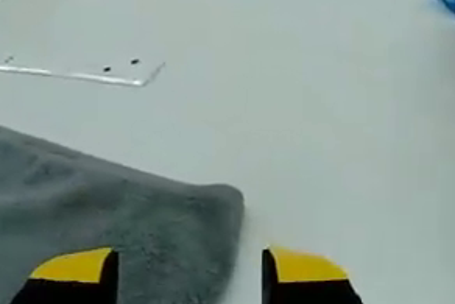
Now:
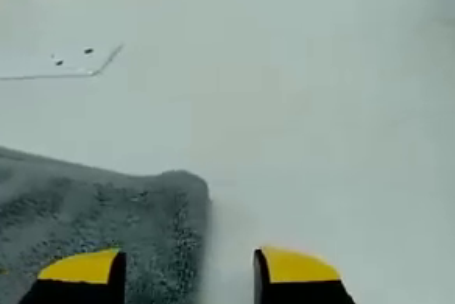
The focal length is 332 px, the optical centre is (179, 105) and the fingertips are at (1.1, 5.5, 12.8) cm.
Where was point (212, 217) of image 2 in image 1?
[245, 226]
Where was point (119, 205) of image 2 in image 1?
[170, 208]
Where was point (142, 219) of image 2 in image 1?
[188, 223]
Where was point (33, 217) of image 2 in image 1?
[93, 212]
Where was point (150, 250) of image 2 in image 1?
[195, 248]
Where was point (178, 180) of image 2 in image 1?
[222, 191]
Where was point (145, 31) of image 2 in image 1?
[187, 48]
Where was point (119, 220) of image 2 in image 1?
[169, 222]
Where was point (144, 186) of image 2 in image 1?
[192, 193]
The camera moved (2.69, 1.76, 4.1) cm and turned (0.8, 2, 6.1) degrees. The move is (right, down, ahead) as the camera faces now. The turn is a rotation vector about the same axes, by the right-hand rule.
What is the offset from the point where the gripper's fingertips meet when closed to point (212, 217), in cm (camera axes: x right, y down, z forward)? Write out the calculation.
Same point in image 1: (245, 226)
Lens distortion: too large to triangulate
Depth ~ 15.7 cm
Right of the camera ~ 1.7 cm
Down from the camera ~ 5.6 cm
From the fingertips = (right, down, depth) - fingertips = (1.7, 5.6, 15.7) - (1.1, 5.5, 12.8) = (0.6, 0.1, 2.9) cm
If I closed now, would that point be between the fingertips? no
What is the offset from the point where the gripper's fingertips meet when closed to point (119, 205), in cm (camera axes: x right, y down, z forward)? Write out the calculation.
Same point in image 1: (170, 208)
Lens distortion: small
Corrected for the turn = (170, 208) rotated by (-0.8, -2, -6.1) degrees = (170, 214)
Shift in x = 170 - 119 = 51 px
Pixels from centre = 170 - 179 = -9 px
Depth = (focal length * move right - pixels from centre * move ahead) / shift = (332 * 2.69 - (-9) * 4.1) / 51 = (893.08 - (-36.9)) / 51 = 929.98 / 51 = 18.2 cm
Right of the camera ~ -3.5 cm
Down from the camera ~ 5.7 cm
From the fingertips = (right, down, depth) - fingertips = (-3.5, 5.7, 18.2) - (1.1, 5.5, 12.8) = (-4.6, 0.2, 5.4) cm
If I closed now, would that point be between the fingertips? no
